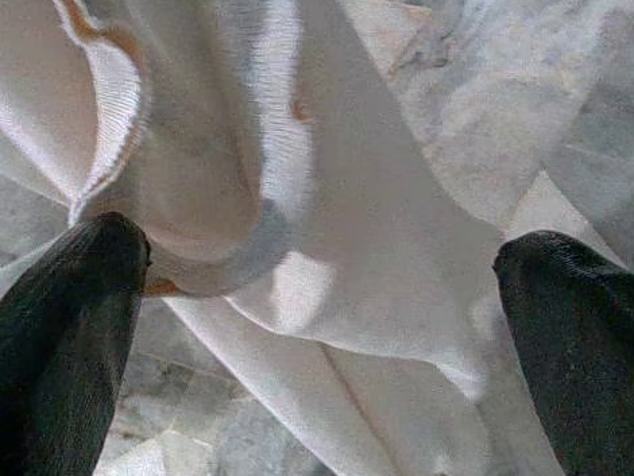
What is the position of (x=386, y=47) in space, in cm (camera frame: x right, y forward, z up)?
(11.6, 93.3, 32.1)

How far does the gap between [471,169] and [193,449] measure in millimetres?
533

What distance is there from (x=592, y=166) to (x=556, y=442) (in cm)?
71.9

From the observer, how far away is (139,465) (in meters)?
0.719

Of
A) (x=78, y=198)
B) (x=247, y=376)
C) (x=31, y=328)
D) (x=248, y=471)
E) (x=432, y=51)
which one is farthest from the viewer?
(x=432, y=51)

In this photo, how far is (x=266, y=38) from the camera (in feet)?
0.305

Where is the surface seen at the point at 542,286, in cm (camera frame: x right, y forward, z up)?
(3.6, 8.9, -0.8)

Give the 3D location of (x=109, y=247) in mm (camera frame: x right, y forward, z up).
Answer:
(-32, 81, -1)

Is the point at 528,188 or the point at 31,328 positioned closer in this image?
the point at 31,328

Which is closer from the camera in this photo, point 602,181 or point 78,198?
point 78,198

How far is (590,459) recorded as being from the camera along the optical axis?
0.078 meters

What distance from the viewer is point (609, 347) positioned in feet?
0.239

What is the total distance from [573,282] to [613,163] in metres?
0.724

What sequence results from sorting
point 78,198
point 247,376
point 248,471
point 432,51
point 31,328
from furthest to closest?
point 432,51
point 248,471
point 247,376
point 78,198
point 31,328

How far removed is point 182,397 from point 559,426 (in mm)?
719

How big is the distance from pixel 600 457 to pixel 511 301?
0.096 feet

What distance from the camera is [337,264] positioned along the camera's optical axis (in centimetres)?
12.0

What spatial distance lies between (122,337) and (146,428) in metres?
0.730

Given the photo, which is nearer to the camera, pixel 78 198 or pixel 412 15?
pixel 78 198

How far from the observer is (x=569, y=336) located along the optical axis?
8.2 centimetres

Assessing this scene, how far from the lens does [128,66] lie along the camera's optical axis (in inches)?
3.45

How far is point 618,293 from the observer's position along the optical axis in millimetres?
75

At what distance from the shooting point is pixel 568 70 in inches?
31.42
